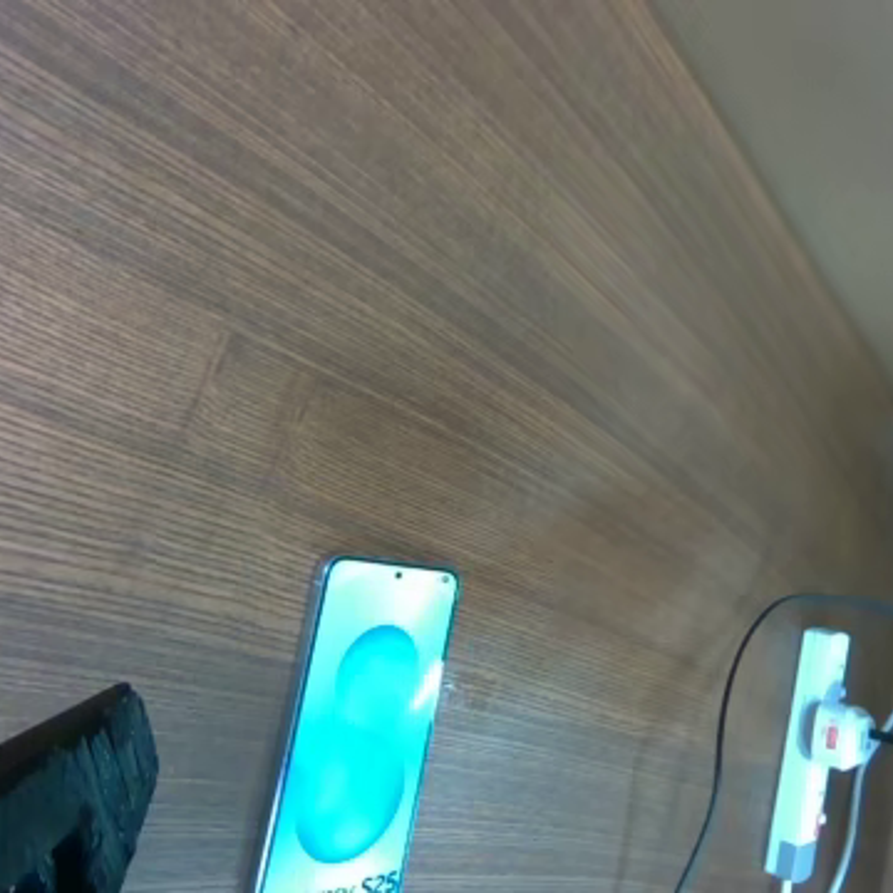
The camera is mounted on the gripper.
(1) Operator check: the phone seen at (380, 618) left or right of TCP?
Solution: Left
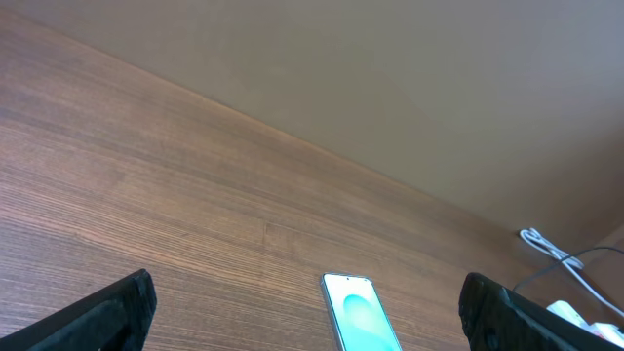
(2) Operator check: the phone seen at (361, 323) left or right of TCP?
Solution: Right
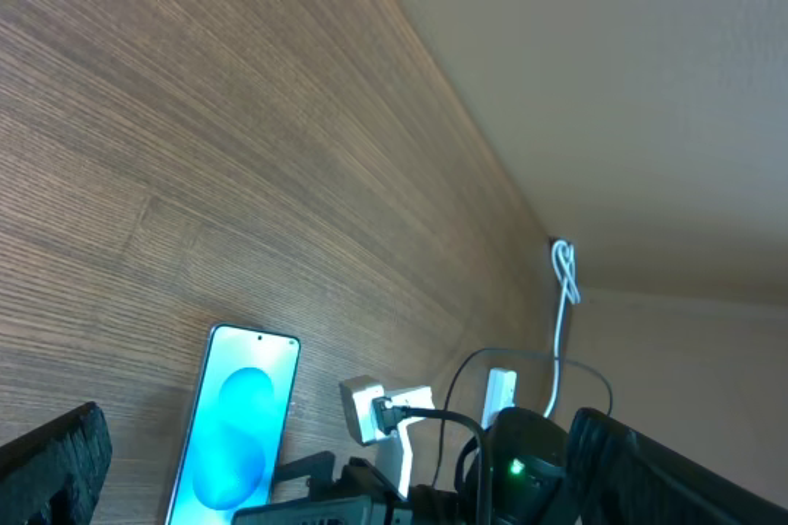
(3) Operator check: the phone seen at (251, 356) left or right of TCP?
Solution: Left
